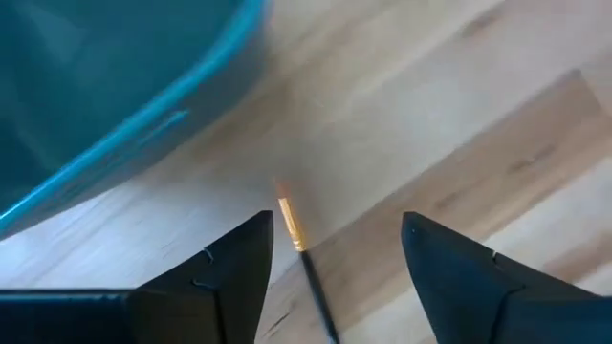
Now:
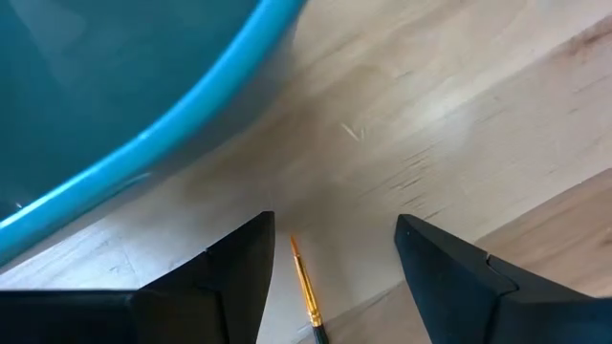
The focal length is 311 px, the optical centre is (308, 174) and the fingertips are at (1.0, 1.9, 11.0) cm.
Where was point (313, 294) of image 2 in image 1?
[297, 225]
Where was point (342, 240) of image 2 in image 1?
[317, 183]
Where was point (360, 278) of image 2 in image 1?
[335, 212]
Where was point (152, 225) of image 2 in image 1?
[169, 185]
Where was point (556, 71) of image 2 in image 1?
[455, 48]
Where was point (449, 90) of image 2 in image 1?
[385, 66]
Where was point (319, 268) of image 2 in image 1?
[302, 206]
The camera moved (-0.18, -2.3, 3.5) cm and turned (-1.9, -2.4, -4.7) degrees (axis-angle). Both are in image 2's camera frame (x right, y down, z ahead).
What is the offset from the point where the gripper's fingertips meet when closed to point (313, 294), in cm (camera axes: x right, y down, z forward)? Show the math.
Same point in image 1: (297, 225)
Lens distortion: small
Corrected for the turn = (297, 225) rotated by (1.9, 2.4, 4.7) degrees = (306, 214)
Parallax in y = 214 - 294 = -80 px
Pixels from centre = 214 - 174 = 40 px
Depth = (focal length * move down - pixels from centre * move ahead) / parallax = (311 * (-2.3) - 40 * 3.5) / (-80) = (-715.3 - 140) / (-80) = -855.3 / (-80) = 10.7 cm
Right of the camera = (x - centre x) * depth / focal length = (313 - 308) * 10.7 / 311 = 0.2 cm
Down from the camera = (y - centre y) * depth / focal length = (294 - 174) * 10.7 / 311 = 4.1 cm
Offset = (right, down, depth) - fingertips = (0.2, 4.1, 10.7) - (1.0, 1.9, 11.0) = (-0.8, 2.2, -0.3) cm
If I closed now, would that point be between the fingertips? no
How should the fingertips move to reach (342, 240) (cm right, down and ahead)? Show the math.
Same point in image 1: (317, 183)
Lens distortion: small
Corrected for the turn = (317, 183) rotated by (1.9, 2.4, 4.7) degrees = (330, 174)
Parallax in y = 174 - 240 = -66 px
Pixels from centre = 174 - 174 = 0 px
Depth = (focal length * move down - pixels from centre * move ahead) / parallax = (311 * (-2.3) - 0 * 3.5) / (-66) = (-715.3 - 0) / (-66) = -715.3 / (-66) = 10.8 cm
Right of the camera = (x - centre x) * depth / focal length = (342 - 308) * 10.8 / 311 = 1.2 cm
Down from the camera = (y - centre y) * depth / focal length = (240 - 174) * 10.8 / 311 = 2.3 cm
Offset = (right, down, depth) - fingertips = (1.2, 2.3, 10.8) - (1.0, 1.9, 11.0) = (0.2, 0.4, -0.2) cm
If I closed now, would that point be between the fingertips? yes
